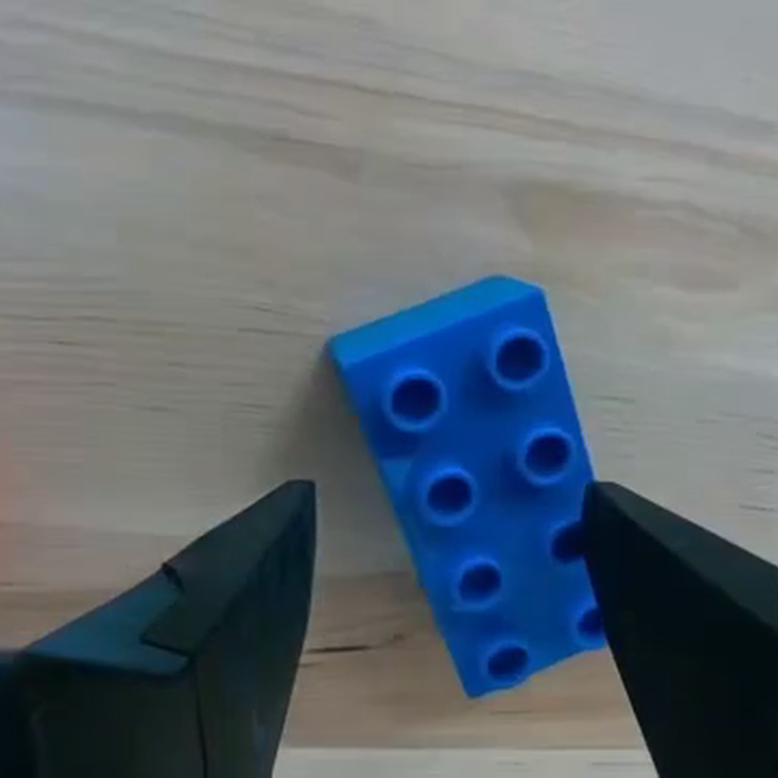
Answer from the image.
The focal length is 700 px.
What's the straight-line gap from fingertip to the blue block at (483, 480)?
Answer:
The gap is 0.7 centimeters.
